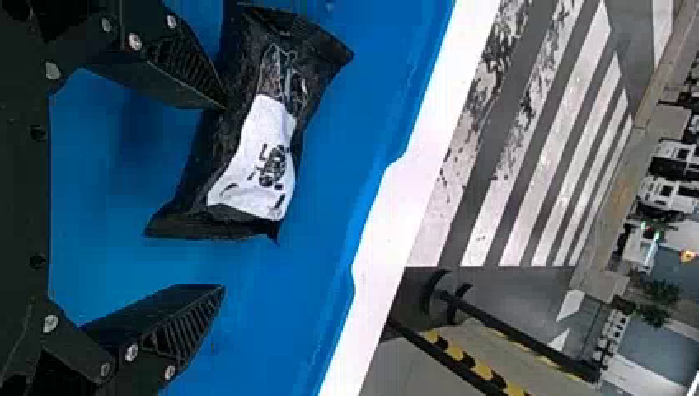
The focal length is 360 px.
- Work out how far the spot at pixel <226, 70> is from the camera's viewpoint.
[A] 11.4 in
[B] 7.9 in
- B
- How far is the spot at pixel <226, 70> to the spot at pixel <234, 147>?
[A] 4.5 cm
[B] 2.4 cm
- A
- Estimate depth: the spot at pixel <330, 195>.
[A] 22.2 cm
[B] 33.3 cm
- A
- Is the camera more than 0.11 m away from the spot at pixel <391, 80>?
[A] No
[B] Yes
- B
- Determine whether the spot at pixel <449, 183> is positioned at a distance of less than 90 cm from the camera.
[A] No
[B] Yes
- A
